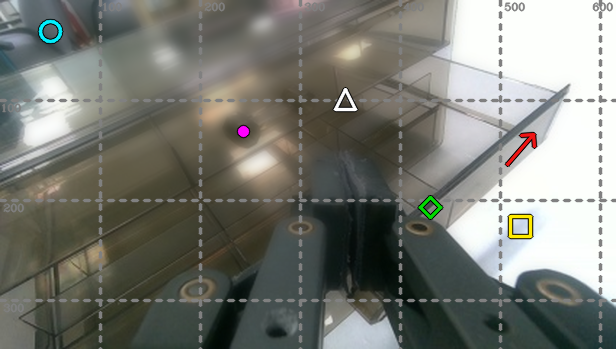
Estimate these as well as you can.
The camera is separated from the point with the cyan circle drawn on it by 241.9 cm.
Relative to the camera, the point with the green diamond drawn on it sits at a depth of 8.8 cm.
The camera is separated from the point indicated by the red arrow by 13.4 cm.
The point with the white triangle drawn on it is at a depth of 14.2 cm.
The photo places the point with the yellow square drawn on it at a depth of 16.0 cm.
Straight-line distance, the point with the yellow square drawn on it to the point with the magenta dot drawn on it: 14.7 cm.
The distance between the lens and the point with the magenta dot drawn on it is 11.1 cm.
